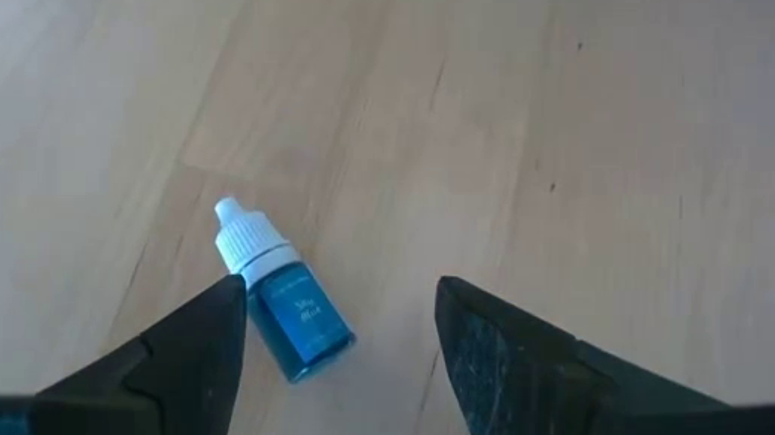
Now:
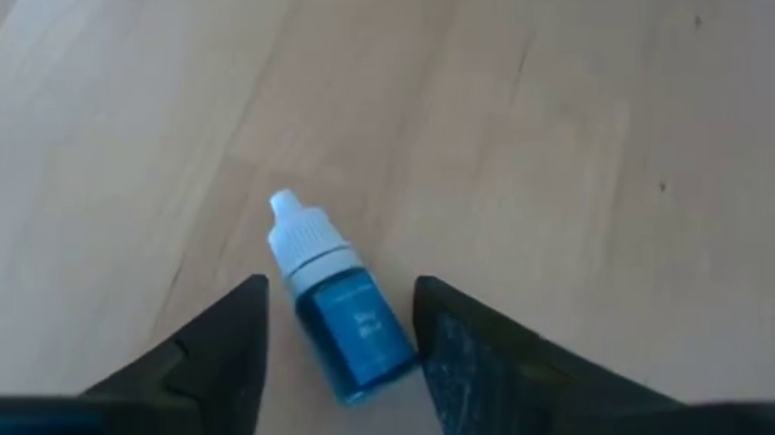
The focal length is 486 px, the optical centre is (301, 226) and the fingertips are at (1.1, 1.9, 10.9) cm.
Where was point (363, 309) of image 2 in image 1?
[303, 297]
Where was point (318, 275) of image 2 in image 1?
[263, 270]
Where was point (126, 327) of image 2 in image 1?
[84, 328]
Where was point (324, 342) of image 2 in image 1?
[271, 329]
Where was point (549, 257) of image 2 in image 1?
[461, 248]
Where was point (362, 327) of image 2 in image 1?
[303, 313]
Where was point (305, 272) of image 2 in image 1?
[251, 268]
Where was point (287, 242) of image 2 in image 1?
[233, 243]
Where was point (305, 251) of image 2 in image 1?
[249, 250]
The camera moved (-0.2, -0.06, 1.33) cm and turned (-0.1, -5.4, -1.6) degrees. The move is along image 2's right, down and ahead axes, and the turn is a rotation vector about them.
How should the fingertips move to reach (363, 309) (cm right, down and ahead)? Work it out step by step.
Same point in image 1: (303, 297)
Lens distortion: small
With the camera's turn undone = (303, 297) rotated by (0.1, 5.4, 1.6) degrees = (347, 297)
Parallax in x = 347 - 363 = -16 px
Pixels from centre = 347 - 301 = 46 px
Depth = (focal length · move right - pixels from centre · move ahead) / parallax = (486 · (-0.2) - 46 · 1.33) / (-16) = (-97.2 - 61.18) / (-16) = -158.38 / (-16) = 9.9 cm
Right of the camera = (x - centre x) · depth / focal length = (363 - 301) · 9.9 / 486 = 1.3 cm
Down from the camera = (y - centre y) · depth / focal length = (309 - 226) · 9.9 / 486 = 1.7 cm
Offset = (right, down, depth) - fingertips = (1.3, 1.7, 9.9) - (1.1, 1.9, 10.9) = (0.2, -0.2, -1.0) cm
Between the fingers? yes
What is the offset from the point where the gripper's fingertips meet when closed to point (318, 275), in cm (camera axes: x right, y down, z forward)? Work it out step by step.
Same point in image 1: (263, 270)
Lens distortion: small
With the camera's turn undone = (263, 270) rotated by (0.1, 5.4, 1.6) degrees = (308, 269)
Parallax in x = 308 - 318 = -10 px
Pixels from centre = 308 - 301 = 7 px
Depth = (focal length · move right - pixels from centre · move ahead) / parallax = (486 · (-0.2) - 7 · 1.33) / (-10) = (-97.2 - 9.31) / (-10) = -106.51 / (-10) = 10.7 cm
Right of the camera = (x - centre x) · depth / focal length = (318 - 301) · 10.7 / 486 = 0.4 cm
Down from the camera = (y - centre y) · depth / focal length = (275 - 226) · 10.7 / 486 = 1.1 cm
Offset = (right, down, depth) - fingertips = (0.4, 1.1, 10.7) - (1.1, 1.9, 10.9) = (-0.7, -0.8, -0.2) cm
Between the fingers? yes
